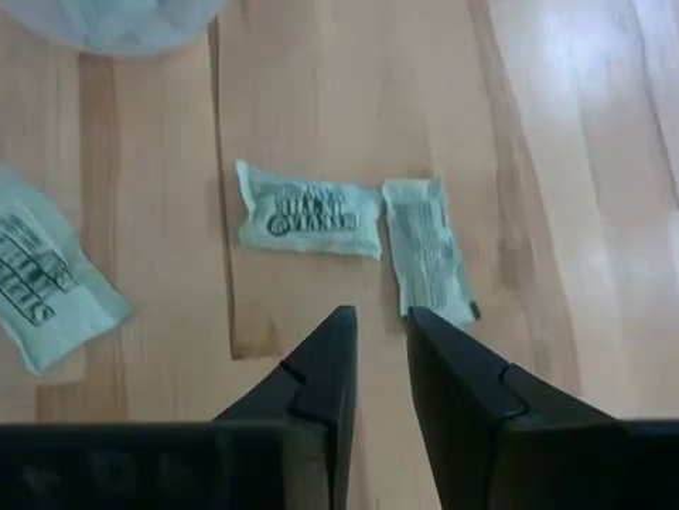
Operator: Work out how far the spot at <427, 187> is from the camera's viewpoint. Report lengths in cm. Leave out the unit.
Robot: 18.4
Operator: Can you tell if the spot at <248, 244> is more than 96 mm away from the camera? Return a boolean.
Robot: True
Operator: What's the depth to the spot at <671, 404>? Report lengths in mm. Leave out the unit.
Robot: 210
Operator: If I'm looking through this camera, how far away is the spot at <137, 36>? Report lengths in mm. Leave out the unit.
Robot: 162
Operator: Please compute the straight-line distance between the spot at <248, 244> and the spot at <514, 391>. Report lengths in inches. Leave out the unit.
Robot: 4.5
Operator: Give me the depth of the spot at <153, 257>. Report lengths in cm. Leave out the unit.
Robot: 15.3
